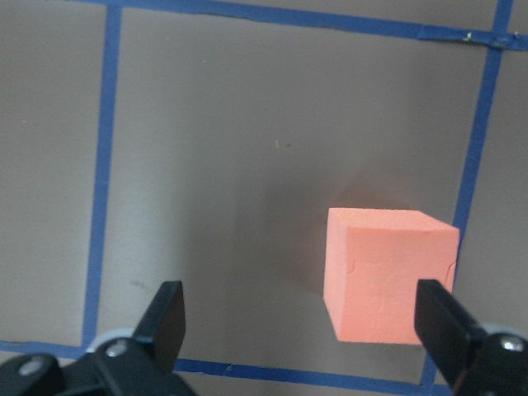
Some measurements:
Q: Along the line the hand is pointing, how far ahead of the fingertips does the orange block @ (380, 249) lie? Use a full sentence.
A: Ignoring sideways offset, the orange block @ (380, 249) is ahead of the fingertips along the tool axis by 4.4 centimeters.
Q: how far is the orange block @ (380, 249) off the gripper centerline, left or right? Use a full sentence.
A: The side offset from the fingertips to the orange block @ (380, 249) works out to 4.5 centimeters to the right.
